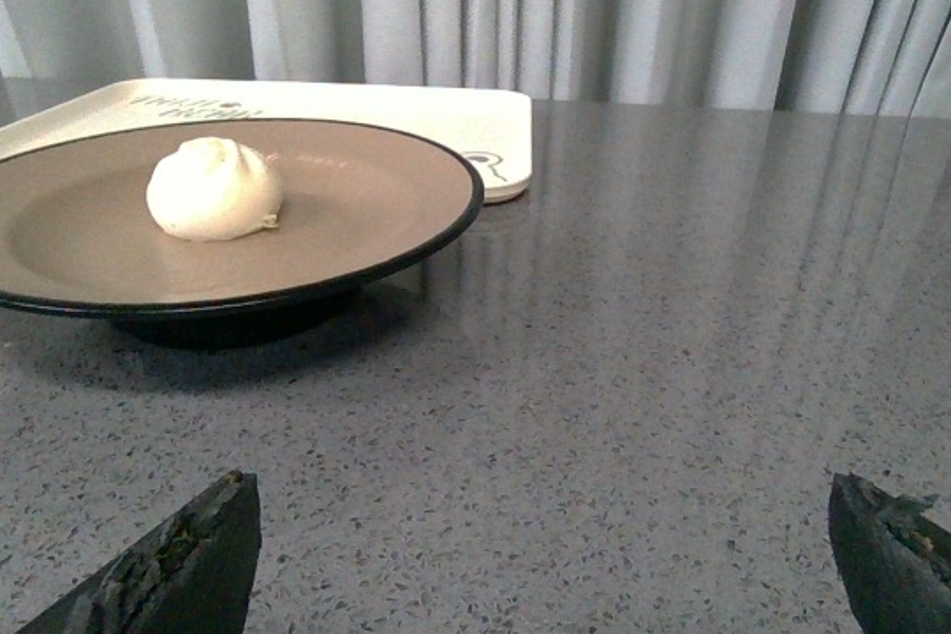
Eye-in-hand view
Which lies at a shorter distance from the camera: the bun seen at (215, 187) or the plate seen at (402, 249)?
The plate

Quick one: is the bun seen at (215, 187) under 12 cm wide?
Yes

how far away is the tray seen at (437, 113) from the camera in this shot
59.7 cm

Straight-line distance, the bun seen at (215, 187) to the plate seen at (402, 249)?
9.9 cm

